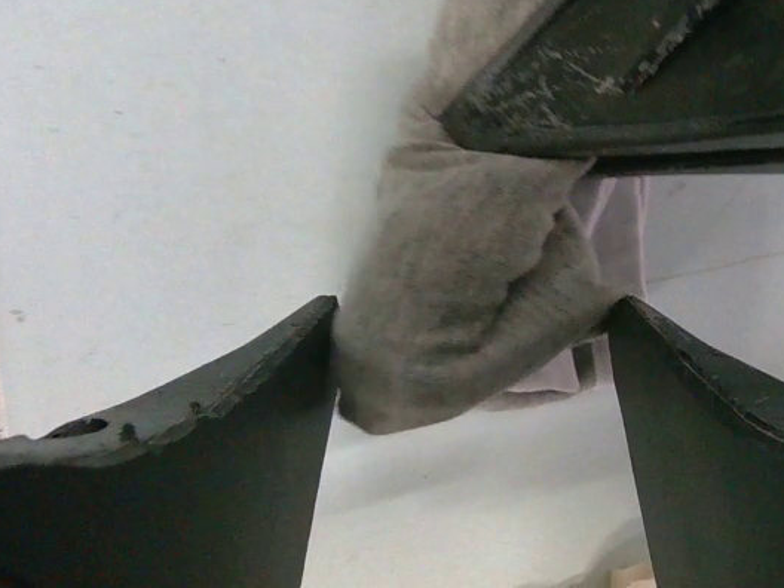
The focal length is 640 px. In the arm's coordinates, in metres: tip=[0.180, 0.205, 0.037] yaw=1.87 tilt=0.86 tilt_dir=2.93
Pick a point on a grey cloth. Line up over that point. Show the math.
Grey cloth: pixel (501, 262)
Going straight down, the gripper lands at: (475, 307)
Offset right in the image ≈ -0.009 m, after correcting for the viewing angle (in raw pixels, the point is right of the landing spot)
Offset up in the image ≈ 0.018 m
Image right, in the arm's axes = (cos(yaw), sin(yaw)) = (cos(1.87), sin(1.87)) = (-0.295, 0.956)
Image up, in the arm's axes = (-sin(yaw), cos(yaw)) = (-0.956, -0.295)
Move = offset right × image right + offset up × image up = -0.009 × (-0.295, 0.956) + 0.018 × (-0.956, -0.295) = (-0.015, -0.014) m
Target = tip + move = (0.180, 0.205) + (-0.015, -0.014) = (0.165, 0.191) m
Length of the move = √((-0.015)² + (-0.014)²) = 0.021 m
Already lined up (within 0.02 m)? 0.021 ≥ 0.02, so no
